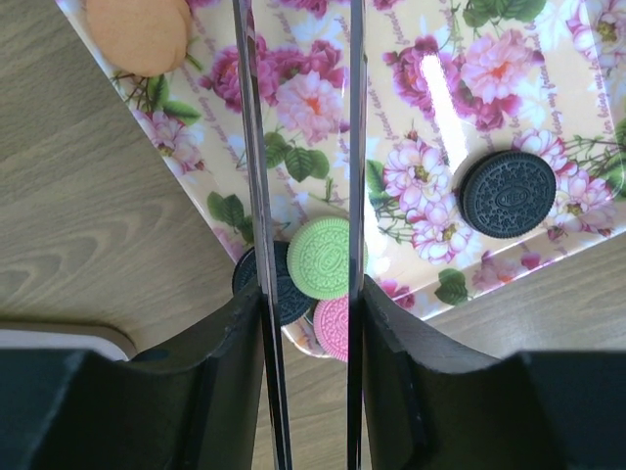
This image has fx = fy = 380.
Pushing the floral tray near (474, 77) leftward: does that bring it nearer the image centre?
A. no
B. yes
B. yes
To pass between the black cookie near (507, 191) and the pink cookie near (331, 312) without going around either, which side of the pink cookie near (331, 312) should the fingers skim past, right or left?
A. right
B. left
A. right
Were the black cookie near (507, 191) moved across to the gripper's other side, would it appear right of the gripper in the image?
A. no
B. yes
A. no
